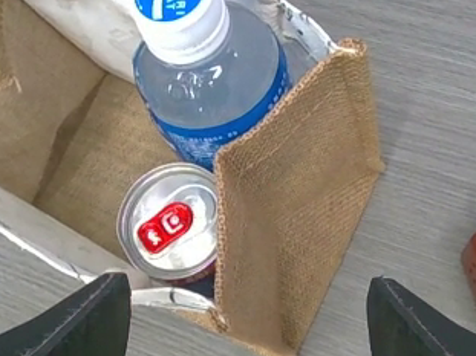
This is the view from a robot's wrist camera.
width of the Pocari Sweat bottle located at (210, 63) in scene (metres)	0.06
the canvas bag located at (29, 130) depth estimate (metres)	0.35
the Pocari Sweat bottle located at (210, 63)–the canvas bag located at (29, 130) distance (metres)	0.18
